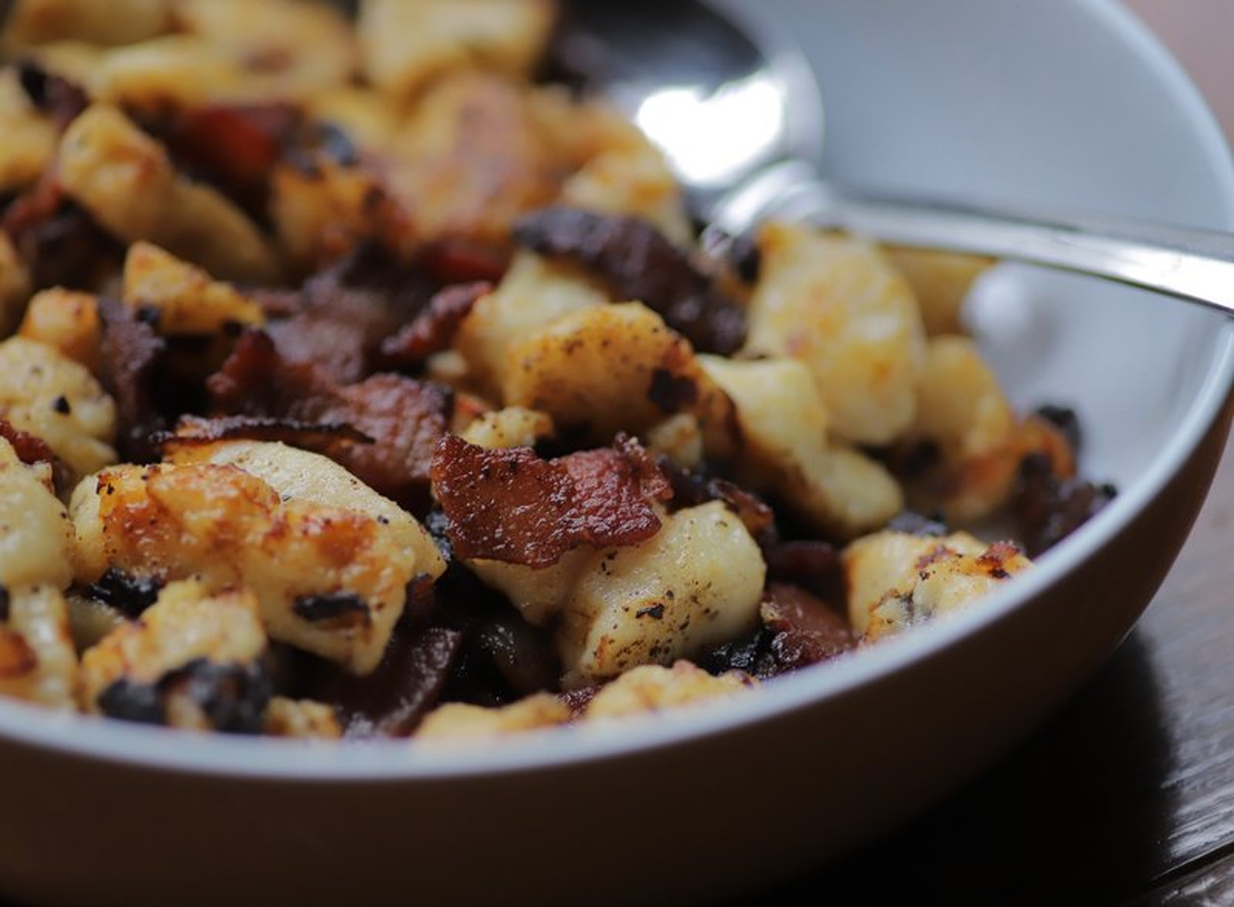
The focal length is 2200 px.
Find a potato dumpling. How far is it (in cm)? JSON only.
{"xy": [262, 540], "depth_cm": 23.3}
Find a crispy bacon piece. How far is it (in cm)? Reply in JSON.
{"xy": [543, 500], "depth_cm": 25.1}
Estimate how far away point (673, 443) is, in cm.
27.0
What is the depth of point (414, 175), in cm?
33.0
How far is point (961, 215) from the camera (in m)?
0.313
